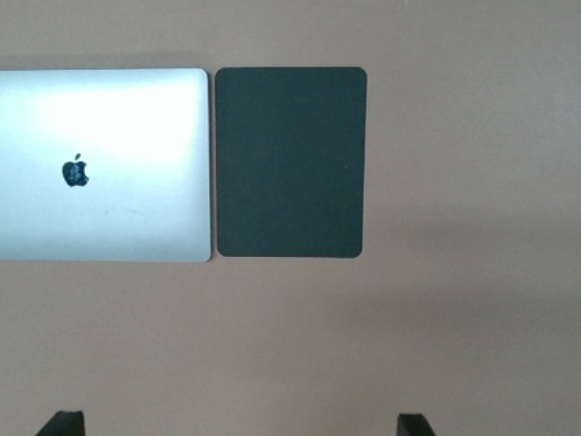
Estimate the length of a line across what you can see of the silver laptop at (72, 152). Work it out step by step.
Physical span: about 21.2 cm
Edge pixels: (72, 70), (74, 260)
Span in pixels = sqrt((74 - 72)^2 + (260 - 70)^2) = 190 px
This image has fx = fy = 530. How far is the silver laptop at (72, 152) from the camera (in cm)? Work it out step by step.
Distance from the camera = focal length * physical span / span in pixels = 530 * 21.2 / 190 = 59.1 cm
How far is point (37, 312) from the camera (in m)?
0.628
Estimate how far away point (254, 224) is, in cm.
60.0
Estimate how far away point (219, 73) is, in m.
0.573
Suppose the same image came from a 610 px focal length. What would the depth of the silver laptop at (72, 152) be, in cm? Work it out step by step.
Distance from the camera = focal length * physical span / span in pixels = 610 * 21.2 / 190 = 68.1 cm
